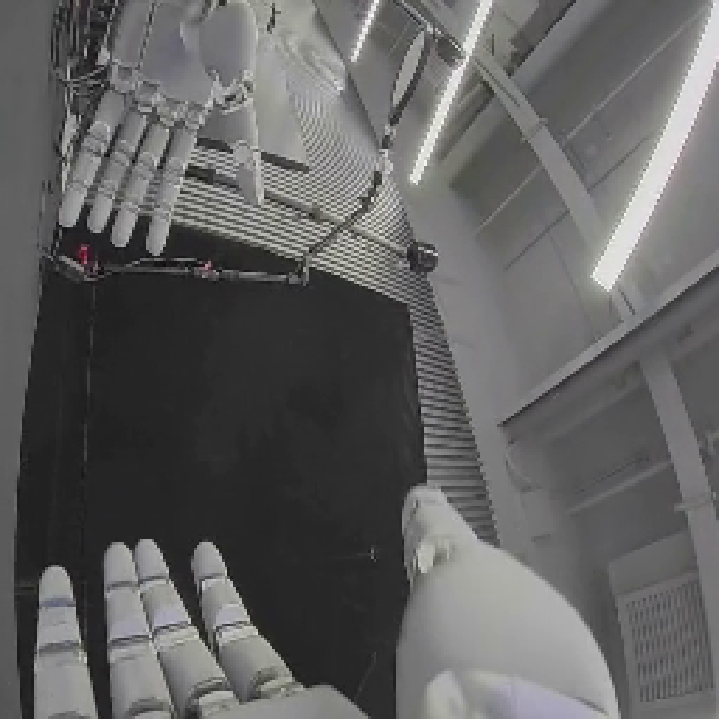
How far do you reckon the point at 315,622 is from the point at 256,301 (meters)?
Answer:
0.88 meters
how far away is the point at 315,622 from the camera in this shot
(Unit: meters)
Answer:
1.02 meters
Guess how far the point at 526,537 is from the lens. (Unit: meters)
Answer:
2.10 meters
